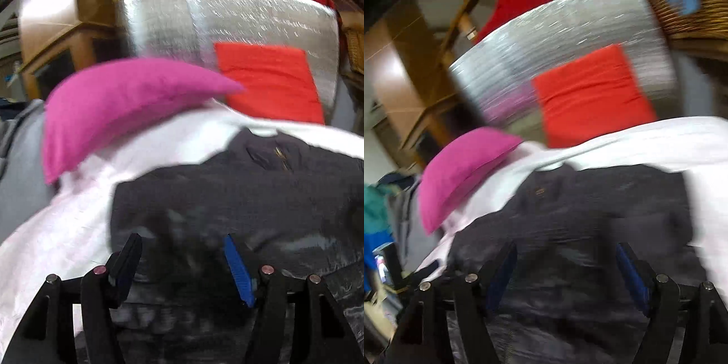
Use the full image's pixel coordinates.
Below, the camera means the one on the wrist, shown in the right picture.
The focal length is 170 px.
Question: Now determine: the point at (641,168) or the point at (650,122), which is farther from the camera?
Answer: The point at (650,122).

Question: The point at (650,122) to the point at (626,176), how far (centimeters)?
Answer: 31.9 centimeters.

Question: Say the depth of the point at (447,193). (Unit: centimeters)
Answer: 39.1 centimeters.

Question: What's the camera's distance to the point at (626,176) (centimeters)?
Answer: 27.1 centimeters.

